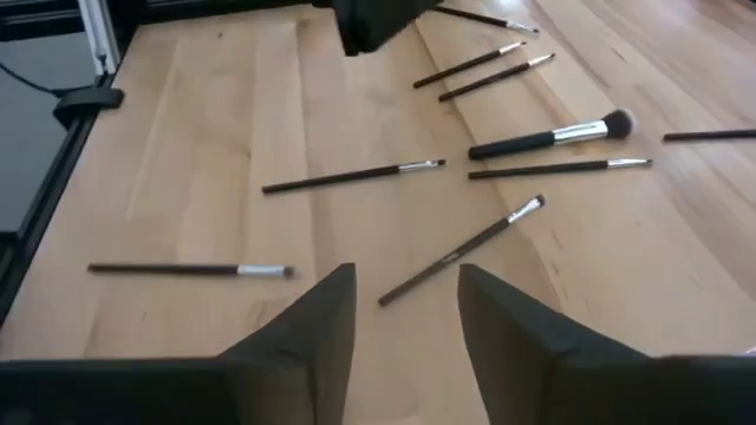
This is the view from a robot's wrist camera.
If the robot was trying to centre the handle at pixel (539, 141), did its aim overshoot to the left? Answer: Yes.
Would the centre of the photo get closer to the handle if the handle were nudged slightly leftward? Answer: Yes.
